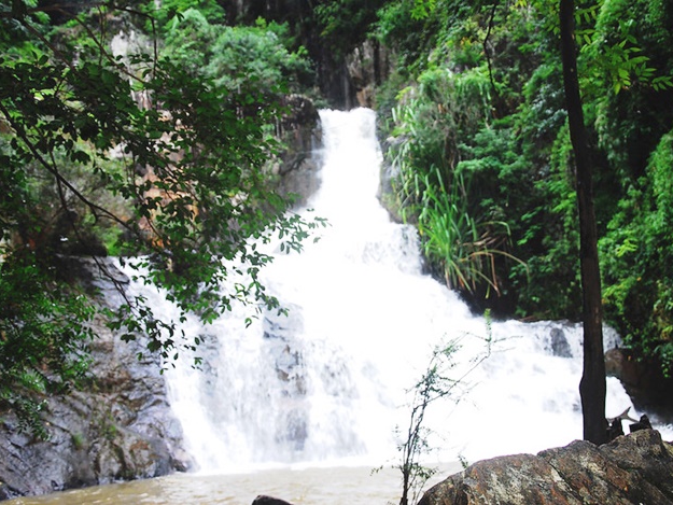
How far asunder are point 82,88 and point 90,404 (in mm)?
4924

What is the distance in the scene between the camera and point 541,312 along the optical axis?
9.60 meters

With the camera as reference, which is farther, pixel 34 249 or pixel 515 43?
pixel 515 43

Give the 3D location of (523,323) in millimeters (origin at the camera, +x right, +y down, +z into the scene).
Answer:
(3060, 1160, 9130)

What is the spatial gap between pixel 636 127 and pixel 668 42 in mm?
1115

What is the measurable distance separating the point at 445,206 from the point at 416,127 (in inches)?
73.2

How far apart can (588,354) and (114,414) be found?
5.28 m

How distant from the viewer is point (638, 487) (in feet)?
7.32

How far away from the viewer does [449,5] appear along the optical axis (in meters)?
4.71

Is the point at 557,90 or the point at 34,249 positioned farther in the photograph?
the point at 557,90

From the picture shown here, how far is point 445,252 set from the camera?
10.2m

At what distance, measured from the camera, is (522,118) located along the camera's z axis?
10621 mm

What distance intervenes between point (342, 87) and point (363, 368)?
1323cm

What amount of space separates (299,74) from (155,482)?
15381mm

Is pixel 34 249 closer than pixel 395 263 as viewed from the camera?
Yes

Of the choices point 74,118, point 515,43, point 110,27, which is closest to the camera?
point 74,118

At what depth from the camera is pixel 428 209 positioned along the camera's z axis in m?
10.7

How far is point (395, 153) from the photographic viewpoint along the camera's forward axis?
12.3 meters

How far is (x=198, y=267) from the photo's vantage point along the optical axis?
326 cm

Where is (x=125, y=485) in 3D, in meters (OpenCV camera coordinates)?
(-2.04, 2.25, 5.42)

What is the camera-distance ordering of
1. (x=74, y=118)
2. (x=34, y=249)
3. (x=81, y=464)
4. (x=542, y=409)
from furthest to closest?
1. (x=542, y=409)
2. (x=81, y=464)
3. (x=34, y=249)
4. (x=74, y=118)

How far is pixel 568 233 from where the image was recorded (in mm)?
9363

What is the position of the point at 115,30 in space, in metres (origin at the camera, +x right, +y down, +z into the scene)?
(-6.28, -6.31, 15.92)
